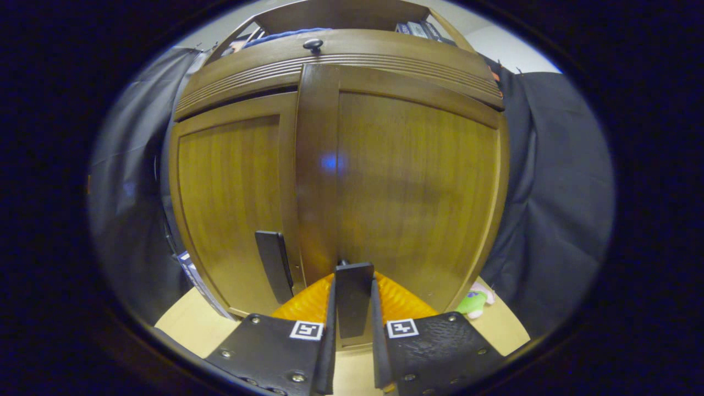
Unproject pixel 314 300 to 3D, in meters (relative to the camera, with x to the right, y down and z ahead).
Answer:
(-0.025, 0.073, 0.097)

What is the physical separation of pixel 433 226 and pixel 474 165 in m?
0.105

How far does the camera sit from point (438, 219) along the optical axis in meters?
0.199

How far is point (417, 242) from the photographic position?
0.676 ft

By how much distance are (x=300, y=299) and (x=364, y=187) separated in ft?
0.415

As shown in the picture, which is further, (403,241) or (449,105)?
(403,241)

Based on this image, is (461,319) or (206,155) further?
(206,155)

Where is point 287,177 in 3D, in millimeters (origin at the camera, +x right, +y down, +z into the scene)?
(-71, -31, 184)

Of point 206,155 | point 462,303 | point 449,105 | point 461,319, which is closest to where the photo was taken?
point 461,319

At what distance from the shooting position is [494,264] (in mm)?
705

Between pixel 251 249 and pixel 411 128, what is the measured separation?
0.268 m

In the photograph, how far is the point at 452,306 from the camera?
0.278 m

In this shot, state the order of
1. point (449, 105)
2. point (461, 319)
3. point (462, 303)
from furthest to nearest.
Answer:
point (462, 303), point (449, 105), point (461, 319)

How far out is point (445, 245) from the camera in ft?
0.708

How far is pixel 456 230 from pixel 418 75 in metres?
0.229

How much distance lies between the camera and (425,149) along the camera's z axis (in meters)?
0.168

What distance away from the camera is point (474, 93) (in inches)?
5.59

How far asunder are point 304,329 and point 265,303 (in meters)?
0.291

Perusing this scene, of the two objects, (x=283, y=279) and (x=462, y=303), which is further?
(x=462, y=303)

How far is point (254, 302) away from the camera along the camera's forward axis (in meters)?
0.264

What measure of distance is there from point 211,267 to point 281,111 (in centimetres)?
33.0

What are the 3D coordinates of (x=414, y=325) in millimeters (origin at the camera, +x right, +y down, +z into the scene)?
(29, 66, 61)

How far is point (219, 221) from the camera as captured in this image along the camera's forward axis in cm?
20.4
